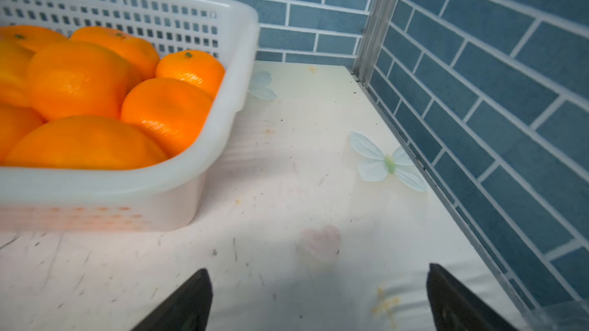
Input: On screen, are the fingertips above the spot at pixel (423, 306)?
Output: yes
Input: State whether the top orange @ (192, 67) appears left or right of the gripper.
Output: left
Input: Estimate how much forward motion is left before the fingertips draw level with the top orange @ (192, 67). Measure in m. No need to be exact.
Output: 0.18
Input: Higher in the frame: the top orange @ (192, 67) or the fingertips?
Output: the top orange @ (192, 67)
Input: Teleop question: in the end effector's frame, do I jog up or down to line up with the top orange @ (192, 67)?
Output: up
